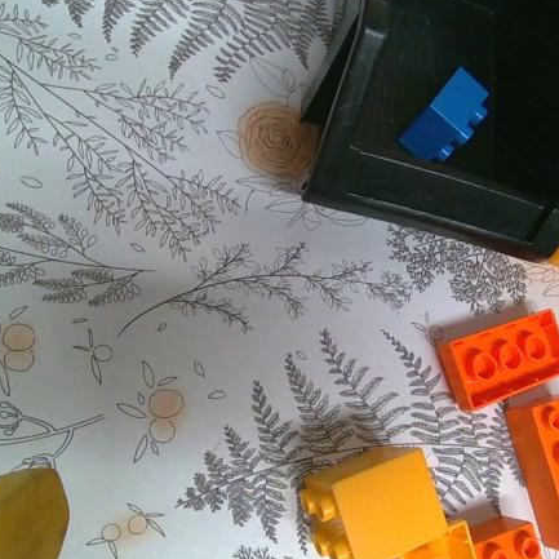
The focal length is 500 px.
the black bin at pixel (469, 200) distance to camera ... 21 cm
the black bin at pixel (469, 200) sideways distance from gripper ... right: 7 cm
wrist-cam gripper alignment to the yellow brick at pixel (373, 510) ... right: 2 cm and down: 7 cm
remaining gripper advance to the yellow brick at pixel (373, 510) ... 6 cm
